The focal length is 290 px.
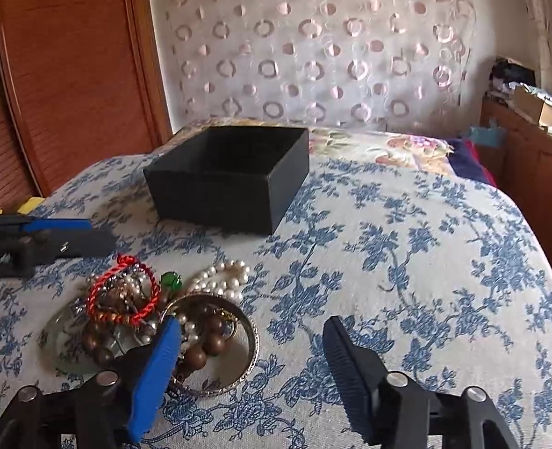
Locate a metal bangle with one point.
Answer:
(240, 370)

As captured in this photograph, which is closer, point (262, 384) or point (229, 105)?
point (262, 384)

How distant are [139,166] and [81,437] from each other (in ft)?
1.419

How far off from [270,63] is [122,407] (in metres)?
2.184

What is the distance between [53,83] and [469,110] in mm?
2408

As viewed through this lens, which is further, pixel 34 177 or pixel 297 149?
pixel 34 177

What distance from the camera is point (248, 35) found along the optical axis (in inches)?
69.56

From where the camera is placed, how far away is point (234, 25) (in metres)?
1.732

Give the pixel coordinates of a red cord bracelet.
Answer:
(123, 295)

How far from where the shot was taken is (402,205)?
0.275 metres

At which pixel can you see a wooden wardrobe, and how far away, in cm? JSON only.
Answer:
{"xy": [67, 51], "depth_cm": 71.2}

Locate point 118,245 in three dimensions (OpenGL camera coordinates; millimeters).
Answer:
(-151, -18, -248)

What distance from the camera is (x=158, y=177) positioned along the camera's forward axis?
0.247m

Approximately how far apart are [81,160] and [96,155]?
83mm

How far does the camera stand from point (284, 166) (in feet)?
0.789

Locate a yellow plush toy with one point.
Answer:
[29, 206]

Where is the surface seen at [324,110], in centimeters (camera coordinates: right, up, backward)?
(36.4, 84.6, -199.6)

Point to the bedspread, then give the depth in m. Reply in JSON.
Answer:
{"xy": [417, 286], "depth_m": 0.189}

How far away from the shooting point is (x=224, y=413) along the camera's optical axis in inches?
4.93

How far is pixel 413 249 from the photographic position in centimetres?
22.1

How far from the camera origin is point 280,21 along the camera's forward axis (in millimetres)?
1667

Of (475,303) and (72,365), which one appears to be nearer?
(72,365)
